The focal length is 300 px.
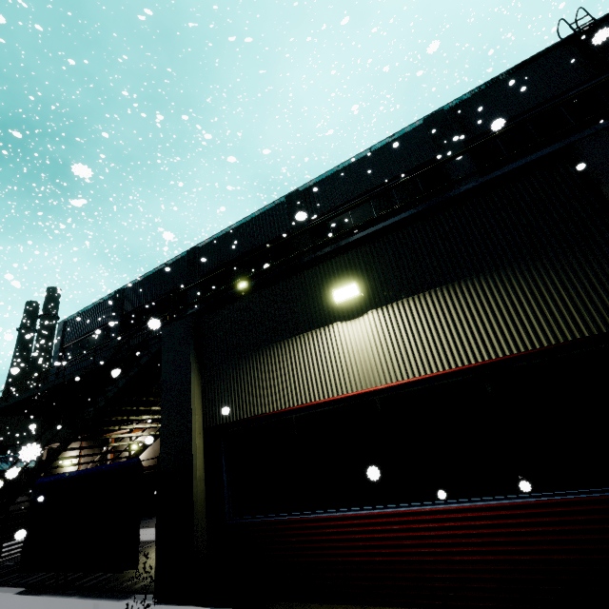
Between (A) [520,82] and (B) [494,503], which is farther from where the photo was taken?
(A) [520,82]

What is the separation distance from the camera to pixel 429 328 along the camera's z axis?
176 inches

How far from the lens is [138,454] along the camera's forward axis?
10859 mm

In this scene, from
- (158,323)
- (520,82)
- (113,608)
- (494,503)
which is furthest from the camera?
(520,82)

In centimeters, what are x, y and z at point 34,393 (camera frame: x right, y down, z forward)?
(-1704, 562, 1923)

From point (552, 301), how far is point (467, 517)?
9.37 ft

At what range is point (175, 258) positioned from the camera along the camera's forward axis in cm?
2131

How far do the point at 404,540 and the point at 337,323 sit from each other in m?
3.09

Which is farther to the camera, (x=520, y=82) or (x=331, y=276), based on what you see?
(x=520, y=82)

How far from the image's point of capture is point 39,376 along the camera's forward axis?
1939 centimetres

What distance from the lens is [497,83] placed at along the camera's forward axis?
13.6 metres

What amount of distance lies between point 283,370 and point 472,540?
3409 mm

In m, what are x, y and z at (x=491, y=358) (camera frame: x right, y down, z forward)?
(2.45, 0.70, 3.99)

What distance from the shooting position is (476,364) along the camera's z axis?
4.05 metres

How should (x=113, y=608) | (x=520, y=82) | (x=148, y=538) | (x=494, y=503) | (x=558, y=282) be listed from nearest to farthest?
1. (x=494, y=503)
2. (x=558, y=282)
3. (x=113, y=608)
4. (x=148, y=538)
5. (x=520, y=82)

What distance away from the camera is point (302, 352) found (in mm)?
5383

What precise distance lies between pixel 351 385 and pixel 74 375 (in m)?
19.3

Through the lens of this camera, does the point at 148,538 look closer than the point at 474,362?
No

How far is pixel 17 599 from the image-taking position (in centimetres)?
608

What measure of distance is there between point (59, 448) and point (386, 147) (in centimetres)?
1772

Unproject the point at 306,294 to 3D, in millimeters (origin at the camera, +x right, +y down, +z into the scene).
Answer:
(44, -186, 5676)

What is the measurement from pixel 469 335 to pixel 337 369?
2010 millimetres

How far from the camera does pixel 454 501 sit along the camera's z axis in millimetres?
3807
